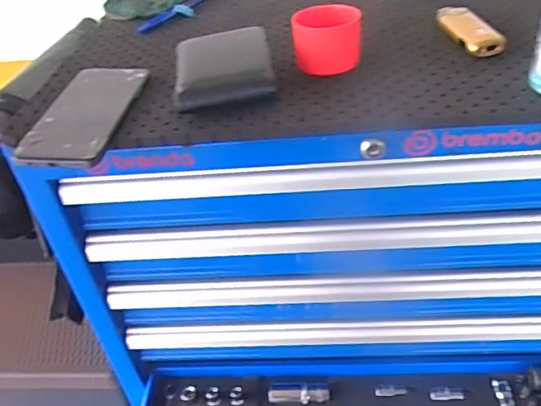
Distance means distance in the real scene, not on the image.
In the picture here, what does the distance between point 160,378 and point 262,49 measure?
46.4cm

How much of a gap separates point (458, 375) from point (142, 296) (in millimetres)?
425

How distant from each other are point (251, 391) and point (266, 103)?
40.4 cm

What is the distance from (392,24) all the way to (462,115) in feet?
0.647

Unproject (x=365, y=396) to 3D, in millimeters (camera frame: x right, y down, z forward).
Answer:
(123, 250, 662)

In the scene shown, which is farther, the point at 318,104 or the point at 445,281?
the point at 445,281

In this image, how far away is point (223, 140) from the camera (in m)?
0.442

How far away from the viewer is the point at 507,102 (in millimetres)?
429

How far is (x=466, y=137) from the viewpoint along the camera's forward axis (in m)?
0.434

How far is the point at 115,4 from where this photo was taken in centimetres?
70.7

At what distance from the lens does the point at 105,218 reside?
1.842 ft

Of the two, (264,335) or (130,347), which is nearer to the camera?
(130,347)

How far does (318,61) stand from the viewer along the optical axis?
1.641 ft

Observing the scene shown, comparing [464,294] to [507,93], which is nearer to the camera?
[507,93]

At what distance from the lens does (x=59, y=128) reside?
1.475 ft

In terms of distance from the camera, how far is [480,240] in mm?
657

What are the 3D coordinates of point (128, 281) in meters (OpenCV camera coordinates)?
(-0.171, 0.095, 0.614)

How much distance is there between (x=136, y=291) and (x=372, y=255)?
328 mm

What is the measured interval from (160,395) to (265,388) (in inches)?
5.69

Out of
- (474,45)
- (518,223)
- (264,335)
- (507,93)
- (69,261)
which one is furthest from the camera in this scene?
(264,335)

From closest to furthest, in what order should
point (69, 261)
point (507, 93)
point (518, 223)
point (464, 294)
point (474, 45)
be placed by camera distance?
point (507, 93) → point (474, 45) → point (69, 261) → point (518, 223) → point (464, 294)

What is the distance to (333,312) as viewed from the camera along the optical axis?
78.9cm

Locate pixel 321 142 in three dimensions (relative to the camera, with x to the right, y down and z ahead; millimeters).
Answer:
(44, -53, 443)
